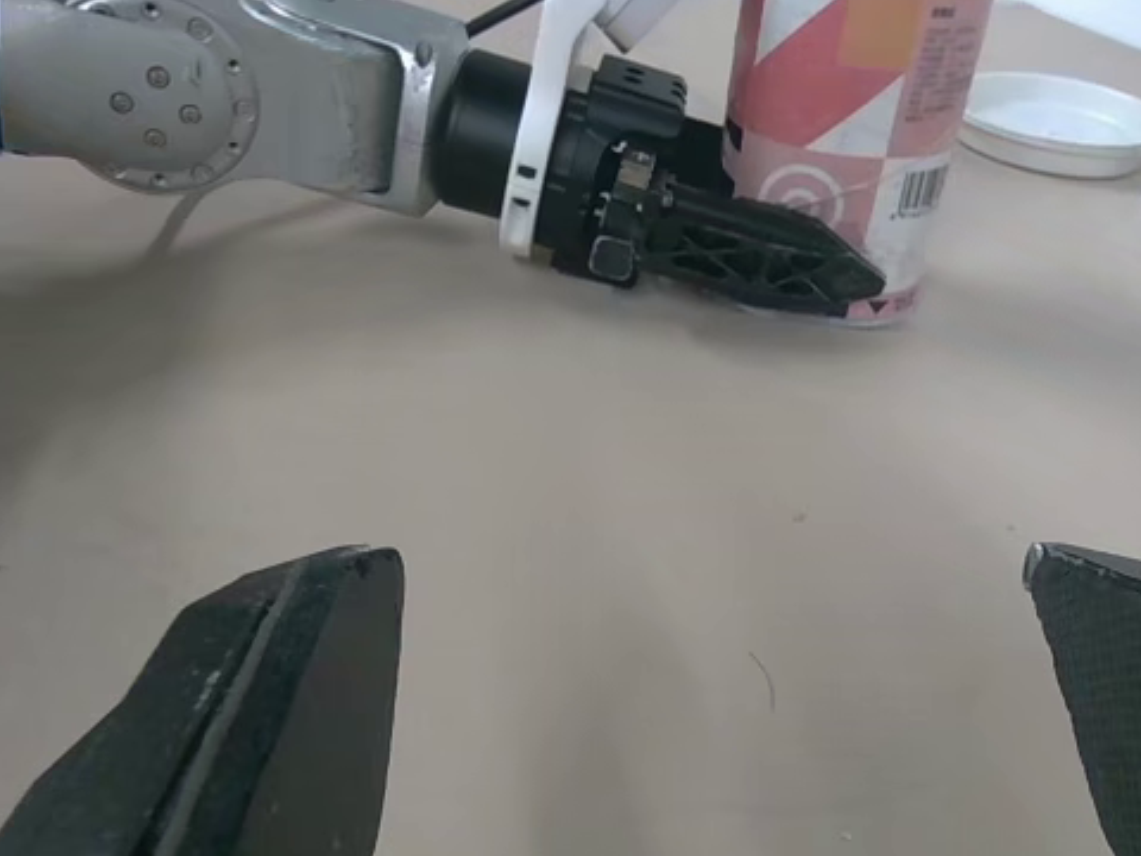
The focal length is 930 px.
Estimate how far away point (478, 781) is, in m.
0.146
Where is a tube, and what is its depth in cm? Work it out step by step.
Location: (875, 60)
Edge pixels: (732, 66), (956, 123)
Size in the image = sqrt((956 - 732)^2 + (123 - 66)^2) = 231 px
Actual size: about 6.2 cm
Depth = focal length * actual size / size in the image = 930 * 6.2 / 231 = 25.0 cm
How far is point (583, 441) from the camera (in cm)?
22.1
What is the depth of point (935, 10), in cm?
22.3
